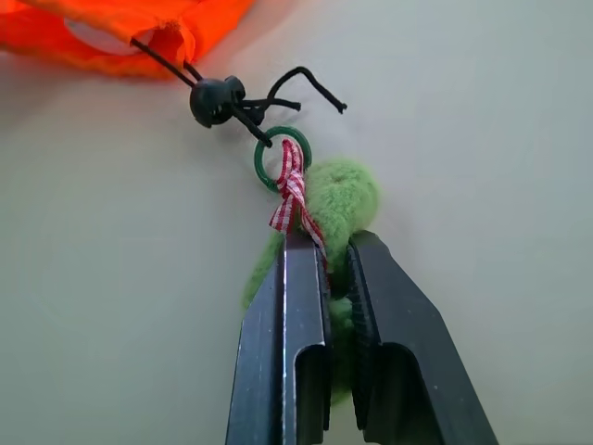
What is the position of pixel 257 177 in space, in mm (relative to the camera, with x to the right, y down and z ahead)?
(-12, -15, 127)

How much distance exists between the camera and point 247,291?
0.094m

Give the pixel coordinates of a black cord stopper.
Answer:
[215,99]

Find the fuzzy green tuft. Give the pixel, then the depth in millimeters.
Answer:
[347, 199], 91 millimeters

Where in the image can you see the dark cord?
[164,62]

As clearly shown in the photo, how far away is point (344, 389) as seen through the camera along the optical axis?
73 mm

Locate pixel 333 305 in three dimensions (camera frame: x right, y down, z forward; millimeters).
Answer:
(8, 18, 77)

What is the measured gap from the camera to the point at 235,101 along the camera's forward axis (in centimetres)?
12.6

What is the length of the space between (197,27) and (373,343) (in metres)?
0.157

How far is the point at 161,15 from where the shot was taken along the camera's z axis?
15.5cm

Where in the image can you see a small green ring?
(281, 158)

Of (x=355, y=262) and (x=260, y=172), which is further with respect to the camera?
(x=260, y=172)

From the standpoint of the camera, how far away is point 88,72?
0.181m

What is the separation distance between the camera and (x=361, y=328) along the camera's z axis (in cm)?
6.5

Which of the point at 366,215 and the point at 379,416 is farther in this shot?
the point at 366,215

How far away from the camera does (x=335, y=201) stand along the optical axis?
9.0 cm

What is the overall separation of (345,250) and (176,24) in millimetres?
130

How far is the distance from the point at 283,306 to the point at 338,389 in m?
0.023

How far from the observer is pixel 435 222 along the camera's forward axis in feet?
0.362

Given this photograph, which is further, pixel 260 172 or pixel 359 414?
pixel 260 172

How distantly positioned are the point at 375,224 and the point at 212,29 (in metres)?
0.122

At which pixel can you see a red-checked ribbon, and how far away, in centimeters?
(290, 197), 9.3 centimeters
